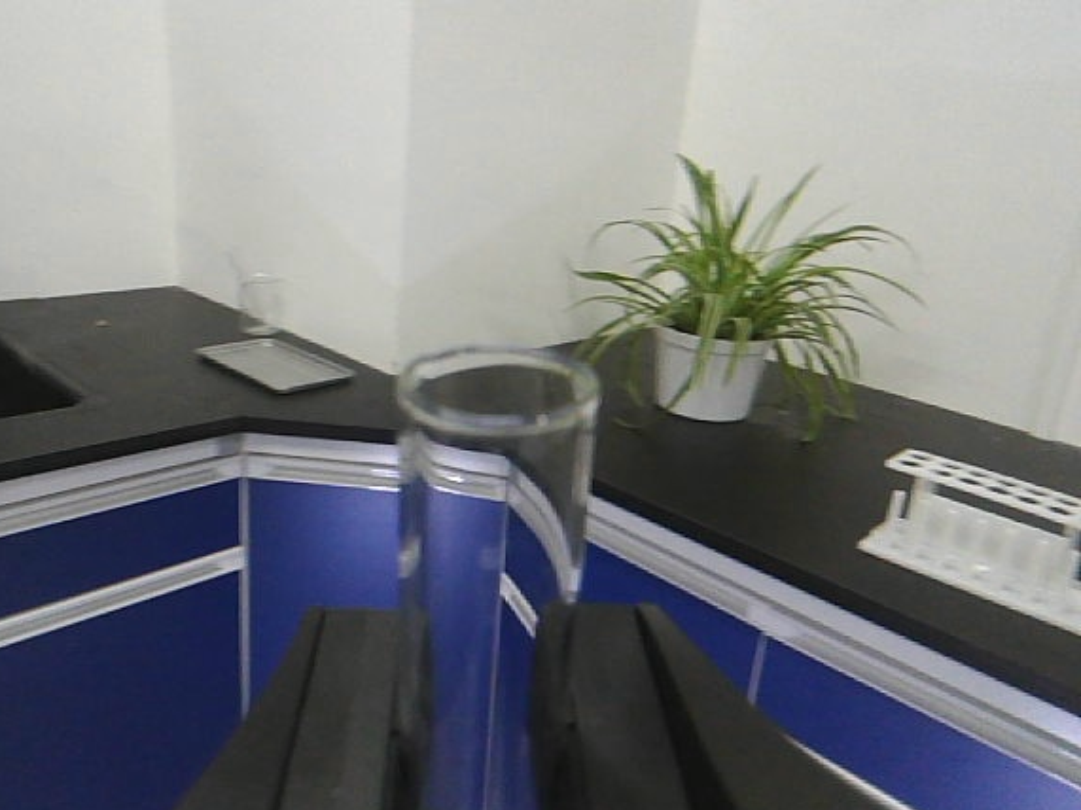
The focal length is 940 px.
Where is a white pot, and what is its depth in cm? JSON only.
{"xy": [716, 402], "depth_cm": 136.9}
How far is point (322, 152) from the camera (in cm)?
148.6
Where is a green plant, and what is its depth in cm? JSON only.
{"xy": [722, 282], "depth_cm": 136.4}
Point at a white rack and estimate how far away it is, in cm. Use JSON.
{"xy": [994, 557], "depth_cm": 97.2}
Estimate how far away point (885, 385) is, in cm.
161.4
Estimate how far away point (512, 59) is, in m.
1.449
